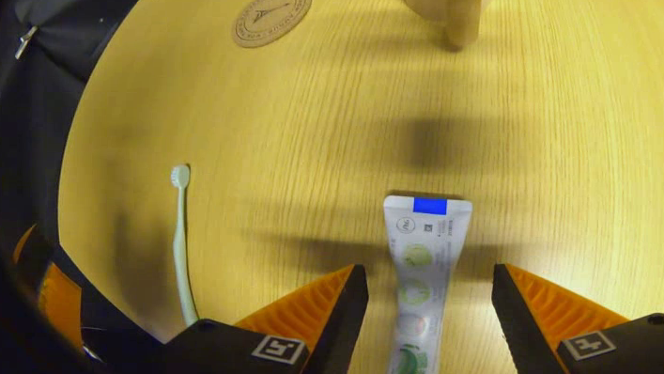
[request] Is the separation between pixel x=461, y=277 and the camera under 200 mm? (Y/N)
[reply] Y.
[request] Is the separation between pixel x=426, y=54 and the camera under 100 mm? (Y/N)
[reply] N.
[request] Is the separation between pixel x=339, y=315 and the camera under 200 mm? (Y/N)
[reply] Y.
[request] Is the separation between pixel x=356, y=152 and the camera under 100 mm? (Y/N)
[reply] N.
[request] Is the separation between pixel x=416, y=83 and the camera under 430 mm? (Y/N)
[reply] Y.
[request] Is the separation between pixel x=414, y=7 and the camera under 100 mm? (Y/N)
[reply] N.
